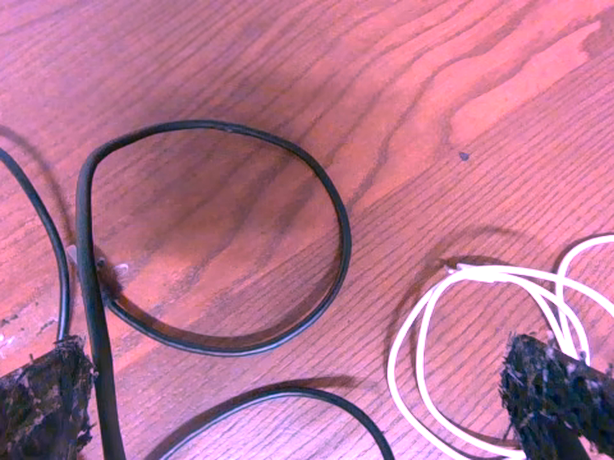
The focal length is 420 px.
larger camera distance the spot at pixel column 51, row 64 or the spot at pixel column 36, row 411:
The spot at pixel column 51, row 64.
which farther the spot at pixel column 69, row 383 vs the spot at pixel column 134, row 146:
The spot at pixel column 134, row 146.
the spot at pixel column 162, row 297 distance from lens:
20.7 cm.
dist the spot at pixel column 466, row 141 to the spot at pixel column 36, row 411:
23.1 cm.
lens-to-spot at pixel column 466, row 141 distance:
23.8 cm.
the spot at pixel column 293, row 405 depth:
20.3 cm.
